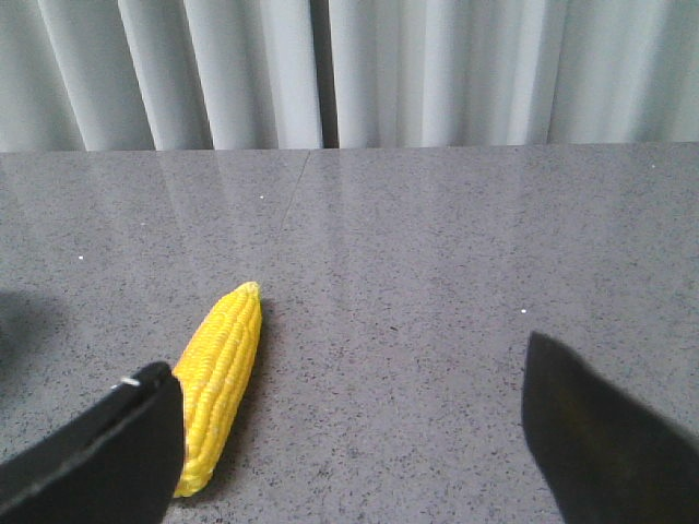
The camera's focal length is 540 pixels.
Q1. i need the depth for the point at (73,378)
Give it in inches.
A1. 15.7 inches.

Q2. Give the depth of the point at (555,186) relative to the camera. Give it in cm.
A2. 61.1 centimetres.

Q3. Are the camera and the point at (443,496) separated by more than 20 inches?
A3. No.

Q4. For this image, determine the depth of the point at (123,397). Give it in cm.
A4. 9.6 centimetres.

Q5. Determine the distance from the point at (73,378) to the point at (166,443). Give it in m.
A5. 0.339 metres.

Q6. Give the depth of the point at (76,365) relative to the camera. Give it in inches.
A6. 16.1 inches.

